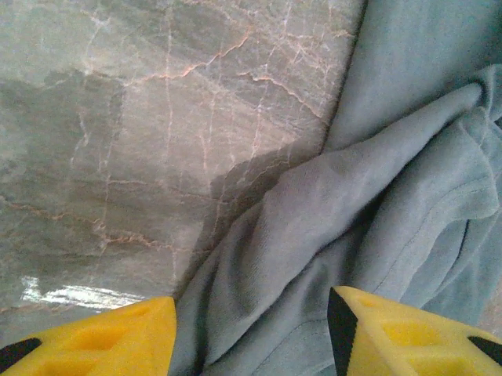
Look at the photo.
Q: How far would the fingers have to move in a straight line to touch the grey cloth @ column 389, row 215 (centimetres)?
A: 7.8
